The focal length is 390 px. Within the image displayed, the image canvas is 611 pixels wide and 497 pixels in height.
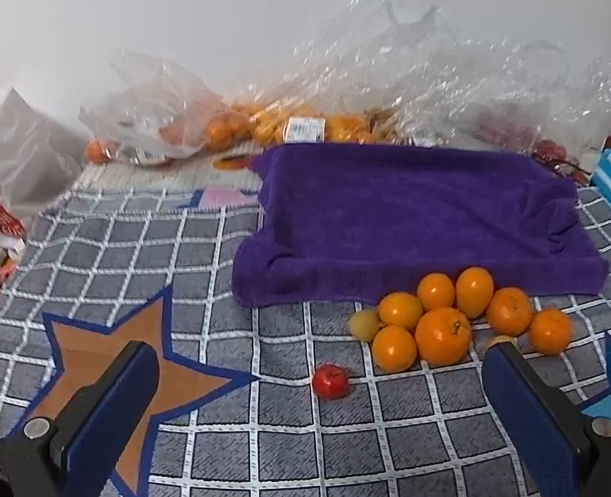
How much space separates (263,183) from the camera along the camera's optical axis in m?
0.411

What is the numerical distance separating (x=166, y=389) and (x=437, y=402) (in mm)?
191

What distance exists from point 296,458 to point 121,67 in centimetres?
40.8

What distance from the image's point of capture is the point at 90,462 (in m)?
0.066

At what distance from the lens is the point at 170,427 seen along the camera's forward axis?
0.229m

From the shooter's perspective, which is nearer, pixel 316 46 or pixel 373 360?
pixel 373 360

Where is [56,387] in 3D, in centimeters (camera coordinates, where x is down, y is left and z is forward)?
(10.8, 19.2, 24.0)

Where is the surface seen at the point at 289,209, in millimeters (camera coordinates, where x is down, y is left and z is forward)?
(-39, 16, 382)

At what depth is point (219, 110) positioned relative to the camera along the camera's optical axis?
53.2cm

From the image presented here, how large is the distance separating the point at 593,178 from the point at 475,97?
8.74 inches

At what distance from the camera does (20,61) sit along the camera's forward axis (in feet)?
1.570

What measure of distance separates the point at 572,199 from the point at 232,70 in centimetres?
49.7

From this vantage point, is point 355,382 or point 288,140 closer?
point 355,382

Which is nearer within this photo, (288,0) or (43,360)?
(43,360)

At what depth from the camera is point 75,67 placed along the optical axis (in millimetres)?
504

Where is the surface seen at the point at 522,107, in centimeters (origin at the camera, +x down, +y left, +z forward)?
(-18.0, -27.8, 41.7)

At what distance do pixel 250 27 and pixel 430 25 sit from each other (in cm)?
26.8

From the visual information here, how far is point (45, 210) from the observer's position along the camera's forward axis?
0.383m

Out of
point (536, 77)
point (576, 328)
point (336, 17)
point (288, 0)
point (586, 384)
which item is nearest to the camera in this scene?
point (586, 384)

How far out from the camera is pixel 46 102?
0.535 metres

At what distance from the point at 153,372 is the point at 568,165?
1.949 ft

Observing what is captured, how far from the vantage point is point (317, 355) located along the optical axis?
28.0 centimetres

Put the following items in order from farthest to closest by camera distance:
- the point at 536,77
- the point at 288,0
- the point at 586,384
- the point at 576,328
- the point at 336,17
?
the point at 288,0 > the point at 336,17 > the point at 536,77 > the point at 576,328 > the point at 586,384
